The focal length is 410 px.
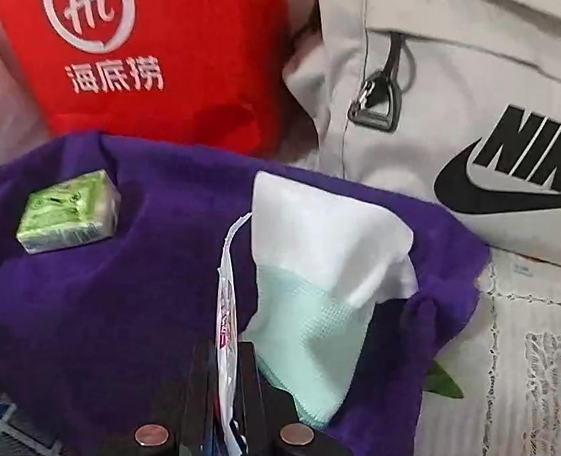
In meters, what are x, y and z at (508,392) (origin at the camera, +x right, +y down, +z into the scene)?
(0.133, 0.090, 0.194)

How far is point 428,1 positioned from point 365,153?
0.108 meters

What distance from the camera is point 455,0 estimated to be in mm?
207

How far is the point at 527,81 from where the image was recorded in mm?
202

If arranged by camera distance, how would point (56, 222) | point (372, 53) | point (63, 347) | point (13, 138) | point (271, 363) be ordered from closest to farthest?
point (271, 363), point (63, 347), point (372, 53), point (56, 222), point (13, 138)

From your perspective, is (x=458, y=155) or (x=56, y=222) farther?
(x=56, y=222)

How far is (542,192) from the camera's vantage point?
0.714 ft

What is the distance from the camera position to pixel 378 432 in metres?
0.164

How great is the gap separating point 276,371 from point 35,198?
0.764 feet

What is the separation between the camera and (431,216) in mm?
241

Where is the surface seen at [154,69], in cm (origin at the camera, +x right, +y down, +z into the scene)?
(-9.0, -11.8, 27.7)

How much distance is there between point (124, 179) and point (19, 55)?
0.160 m

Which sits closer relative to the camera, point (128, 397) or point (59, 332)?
point (128, 397)

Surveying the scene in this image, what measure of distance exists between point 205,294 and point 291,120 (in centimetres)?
17.9

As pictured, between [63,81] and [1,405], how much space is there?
0.267 meters

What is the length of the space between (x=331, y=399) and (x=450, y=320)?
0.236 feet

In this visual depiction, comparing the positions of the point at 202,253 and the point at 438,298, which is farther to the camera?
the point at 202,253

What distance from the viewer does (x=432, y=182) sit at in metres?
0.245

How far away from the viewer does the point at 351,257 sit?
0.186 metres

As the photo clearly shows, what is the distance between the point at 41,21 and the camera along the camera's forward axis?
0.859ft

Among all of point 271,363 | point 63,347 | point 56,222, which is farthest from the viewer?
point 56,222

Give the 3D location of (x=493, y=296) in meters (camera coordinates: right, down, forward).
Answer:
(0.138, 0.041, 0.237)

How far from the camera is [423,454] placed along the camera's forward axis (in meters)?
0.178
